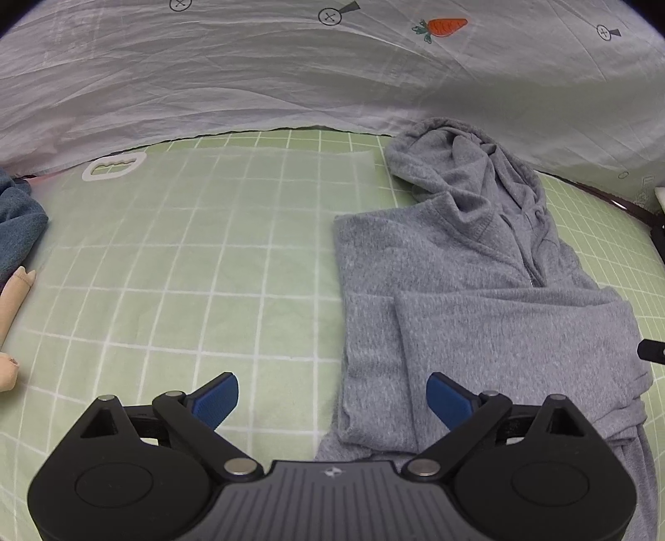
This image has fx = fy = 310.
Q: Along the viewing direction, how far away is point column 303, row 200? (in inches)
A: approximately 10.9 inches
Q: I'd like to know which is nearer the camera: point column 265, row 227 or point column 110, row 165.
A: point column 265, row 227
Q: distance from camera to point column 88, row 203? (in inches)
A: approximately 10.0 inches
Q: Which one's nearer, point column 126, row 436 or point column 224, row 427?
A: point column 126, row 436
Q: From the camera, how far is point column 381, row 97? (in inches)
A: approximately 13.8 inches
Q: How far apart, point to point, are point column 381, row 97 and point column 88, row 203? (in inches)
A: approximately 15.3 inches
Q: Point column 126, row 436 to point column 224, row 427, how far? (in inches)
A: approximately 4.3 inches
